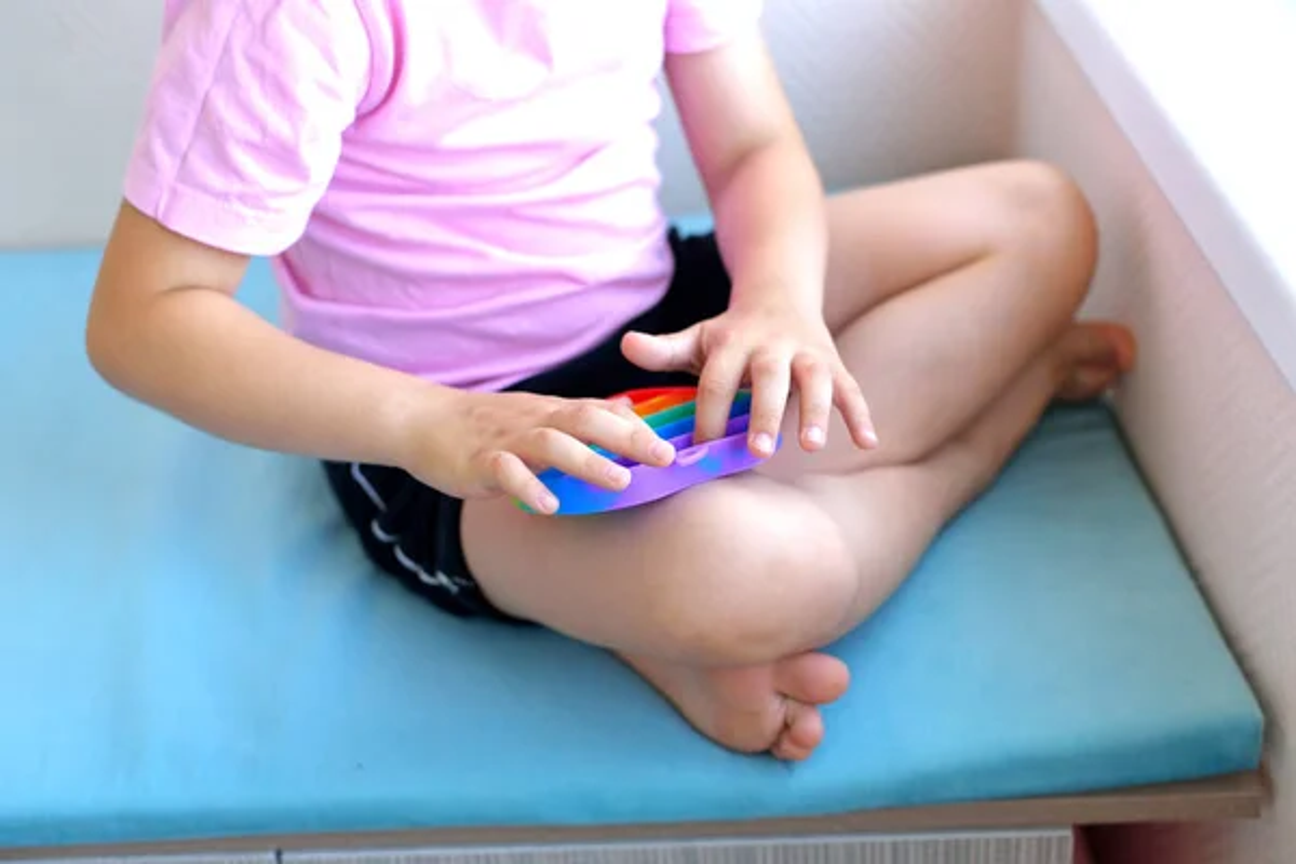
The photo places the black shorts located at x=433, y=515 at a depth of 1.237 metres.
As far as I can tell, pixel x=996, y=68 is 1.582 metres from the camera.
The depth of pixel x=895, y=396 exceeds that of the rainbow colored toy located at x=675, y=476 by 0.185 metres.
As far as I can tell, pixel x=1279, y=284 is 1.115 metres from the camera.
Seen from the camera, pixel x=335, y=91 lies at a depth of 1.149 metres.
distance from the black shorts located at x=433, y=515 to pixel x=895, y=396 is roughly 0.257 metres
